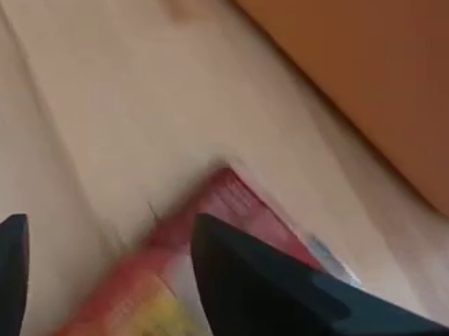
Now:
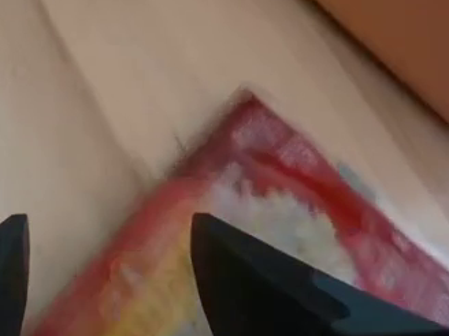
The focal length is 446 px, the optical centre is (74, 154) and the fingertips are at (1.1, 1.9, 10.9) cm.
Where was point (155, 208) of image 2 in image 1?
[123, 275]
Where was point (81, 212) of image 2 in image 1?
[48, 273]
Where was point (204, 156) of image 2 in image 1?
[176, 226]
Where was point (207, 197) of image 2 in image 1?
[176, 268]
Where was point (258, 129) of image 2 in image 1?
[230, 199]
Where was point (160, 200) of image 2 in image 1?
[129, 267]
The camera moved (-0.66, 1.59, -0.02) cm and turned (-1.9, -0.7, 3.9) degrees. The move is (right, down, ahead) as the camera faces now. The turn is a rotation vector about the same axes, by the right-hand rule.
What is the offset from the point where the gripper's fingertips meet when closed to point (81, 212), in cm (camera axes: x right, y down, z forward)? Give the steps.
Match in image 1: (48, 273)
Lens distortion: small
Corrected for the turn = (48, 273) rotated by (1.9, 0.7, -3.9) degrees = (61, 259)
Shift in y = 259 - 212 = 47 px
Pixels from centre = 259 - 154 = 105 px
Depth = (focal length * move down - pixels from centre * move ahead) / shift = (446 * 1.59 - 105 * (-0.02)) / 47 = (709.14 - (-2.1)) / 47 = 711.24 / 47 = 15.1 cm
Right of the camera = (x - centre x) * depth / focal length = (81 - 74) * 15.1 / 446 = 0.2 cm
Down from the camera = (y - centre y) * depth / focal length = (212 - 154) * 15.1 / 446 = 2.0 cm
Offset = (right, down, depth) - fingertips = (0.2, 2.0, 15.1) - (1.1, 1.9, 10.9) = (-0.9, 0.1, 4.2) cm
Between the fingers? no
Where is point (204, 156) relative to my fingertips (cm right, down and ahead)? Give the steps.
Match in image 1: (176, 226)
Lens distortion: small
Corrected for the turn = (176, 226) rotated by (1.9, 0.7, -3.9) degrees = (185, 204)
Shift in y = 204 - 156 = 48 px
Pixels from centre = 204 - 154 = 50 px
Depth = (focal length * move down - pixels from centre * move ahead) / shift = (446 * 1.59 - 50 * (-0.02)) / 48 = (709.14 - (-1)) / 48 = 710.14 / 48 = 14.8 cm
Right of the camera = (x - centre x) * depth / focal length = (204 - 74) * 14.8 / 446 = 4.3 cm
Down from the camera = (y - centre y) * depth / focal length = (156 - 154) * 14.8 / 446 = 0.1 cm
Offset = (right, down, depth) - fingertips = (4.3, 0.1, 14.8) - (1.1, 1.9, 10.9) = (3.2, -1.8, 3.9) cm
Between the fingers? no
